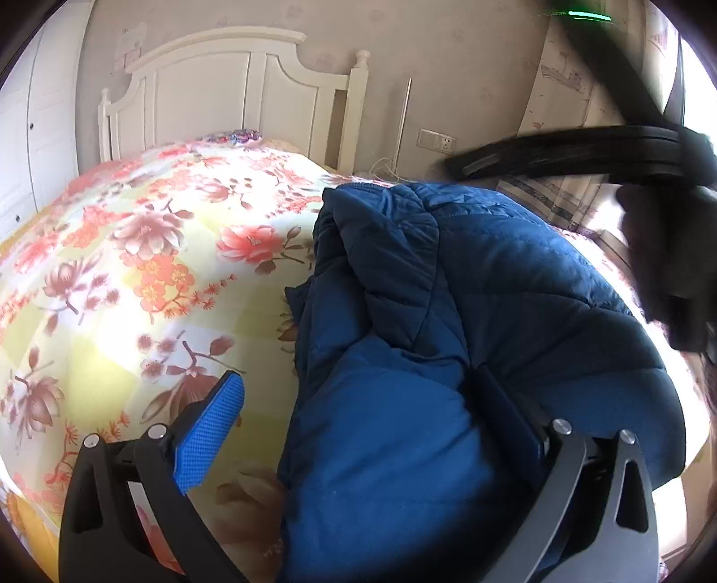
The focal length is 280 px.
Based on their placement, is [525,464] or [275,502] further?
[275,502]

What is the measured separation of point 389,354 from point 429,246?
0.059 metres

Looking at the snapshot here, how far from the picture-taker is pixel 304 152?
3.488ft

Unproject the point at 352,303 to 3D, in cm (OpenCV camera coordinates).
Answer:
(-0.2, 0.4, 12.7)

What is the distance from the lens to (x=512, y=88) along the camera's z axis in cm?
83.0

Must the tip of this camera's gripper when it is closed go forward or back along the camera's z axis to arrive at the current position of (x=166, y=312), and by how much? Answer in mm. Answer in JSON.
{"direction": "forward", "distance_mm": 44}

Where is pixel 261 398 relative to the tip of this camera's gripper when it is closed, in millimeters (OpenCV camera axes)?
(-55, 25, 16)

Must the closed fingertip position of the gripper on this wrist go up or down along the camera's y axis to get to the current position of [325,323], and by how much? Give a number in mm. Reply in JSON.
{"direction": "up", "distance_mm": 23}

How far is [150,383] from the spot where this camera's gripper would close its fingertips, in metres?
0.132

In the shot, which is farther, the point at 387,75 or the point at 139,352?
the point at 387,75

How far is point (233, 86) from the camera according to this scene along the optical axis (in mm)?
854

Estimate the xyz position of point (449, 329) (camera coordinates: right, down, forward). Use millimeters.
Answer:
(39, 15, 112)

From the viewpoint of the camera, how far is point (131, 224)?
0.199m

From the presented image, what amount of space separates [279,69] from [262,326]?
1.169 meters

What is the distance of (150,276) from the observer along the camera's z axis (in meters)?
0.180

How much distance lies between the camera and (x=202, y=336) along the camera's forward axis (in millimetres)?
172

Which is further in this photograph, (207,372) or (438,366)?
(207,372)

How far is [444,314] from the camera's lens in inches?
4.56

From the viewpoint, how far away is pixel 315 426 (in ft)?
0.271

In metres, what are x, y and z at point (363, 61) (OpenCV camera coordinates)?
(0.023, -0.921, 0.804)

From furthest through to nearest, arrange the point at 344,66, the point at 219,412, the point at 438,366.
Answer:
the point at 344,66, the point at 438,366, the point at 219,412

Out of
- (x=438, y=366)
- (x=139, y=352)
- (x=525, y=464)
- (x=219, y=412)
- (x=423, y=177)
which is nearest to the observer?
(x=525, y=464)

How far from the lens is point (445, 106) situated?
3.082ft

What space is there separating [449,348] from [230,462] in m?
0.122

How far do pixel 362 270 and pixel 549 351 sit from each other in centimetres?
9.8

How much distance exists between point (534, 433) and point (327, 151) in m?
1.207

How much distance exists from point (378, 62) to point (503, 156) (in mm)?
1133
